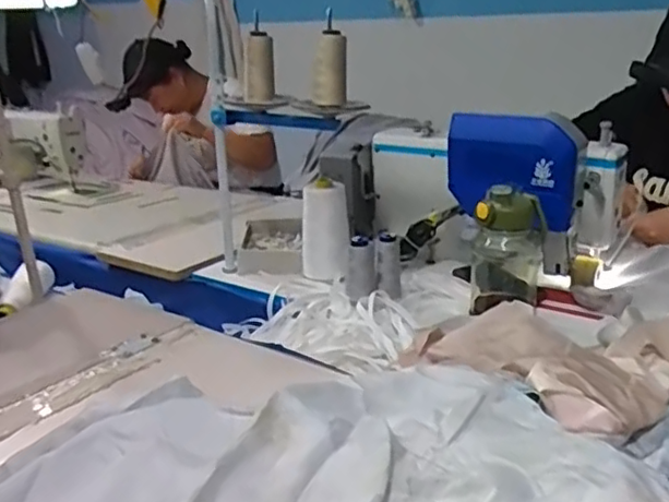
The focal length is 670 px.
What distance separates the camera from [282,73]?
42.73 inches

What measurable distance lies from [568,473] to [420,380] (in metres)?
0.184

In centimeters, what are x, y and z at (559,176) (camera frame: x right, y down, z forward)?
(32.2, -10.7, 94.4)

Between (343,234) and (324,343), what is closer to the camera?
(324,343)

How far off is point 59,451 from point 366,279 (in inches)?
22.22

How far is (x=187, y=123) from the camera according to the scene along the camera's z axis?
200.2 cm

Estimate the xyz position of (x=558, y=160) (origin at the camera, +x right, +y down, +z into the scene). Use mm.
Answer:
(318, -128, 938)

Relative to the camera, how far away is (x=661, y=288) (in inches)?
42.83

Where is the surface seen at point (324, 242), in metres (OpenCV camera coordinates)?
(-0.017, -0.014, 1.151)

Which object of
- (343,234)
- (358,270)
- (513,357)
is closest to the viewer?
(513,357)

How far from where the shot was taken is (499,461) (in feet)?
1.933

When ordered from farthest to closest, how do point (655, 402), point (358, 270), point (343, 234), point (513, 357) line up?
point (343, 234) > point (358, 270) > point (513, 357) > point (655, 402)

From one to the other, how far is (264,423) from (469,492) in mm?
177

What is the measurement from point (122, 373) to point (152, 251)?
72.6 cm

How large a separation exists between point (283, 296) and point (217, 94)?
14.12 inches

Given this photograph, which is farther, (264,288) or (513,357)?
(264,288)

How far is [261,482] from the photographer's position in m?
0.515

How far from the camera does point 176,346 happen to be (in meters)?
0.867

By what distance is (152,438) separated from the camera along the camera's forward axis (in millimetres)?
559

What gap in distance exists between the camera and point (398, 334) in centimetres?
94.9

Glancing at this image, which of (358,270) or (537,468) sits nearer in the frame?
(537,468)

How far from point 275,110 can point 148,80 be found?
1.279 meters

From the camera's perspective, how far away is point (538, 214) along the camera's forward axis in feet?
2.972
